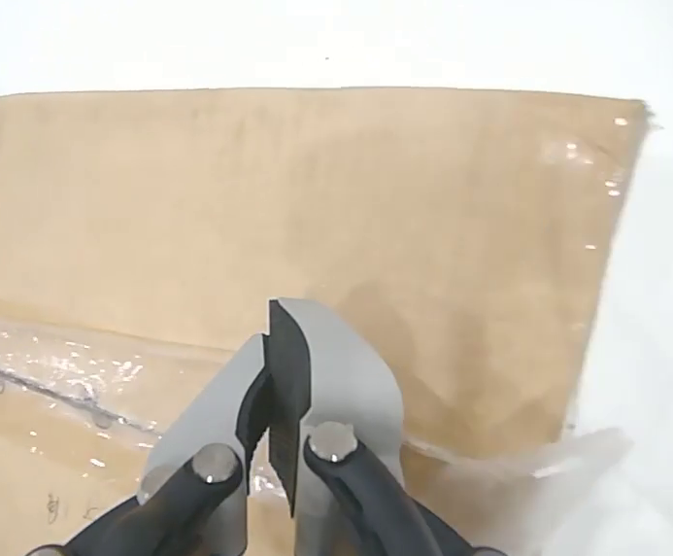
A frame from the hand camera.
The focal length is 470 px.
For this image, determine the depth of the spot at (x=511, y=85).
0.286 metres
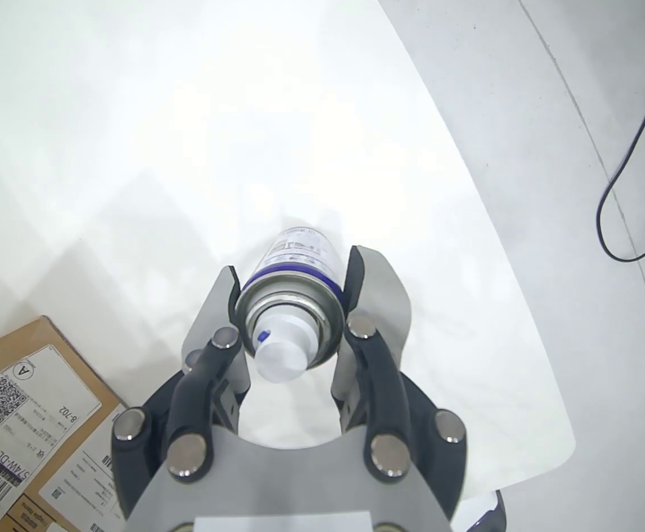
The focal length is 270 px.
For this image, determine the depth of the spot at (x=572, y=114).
0.659 metres
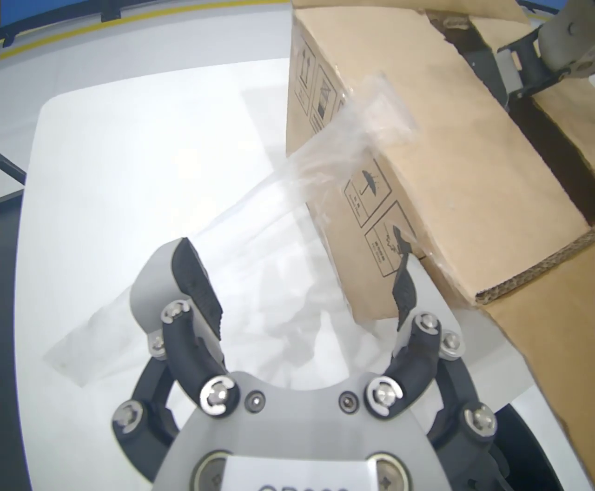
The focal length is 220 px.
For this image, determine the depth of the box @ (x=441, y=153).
0.123 metres
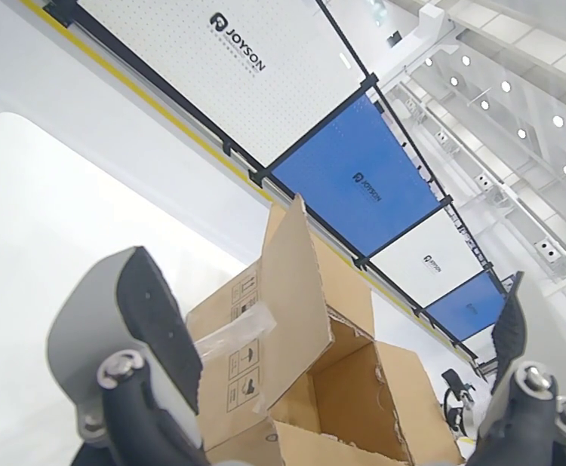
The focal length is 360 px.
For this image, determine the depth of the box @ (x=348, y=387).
0.634 metres
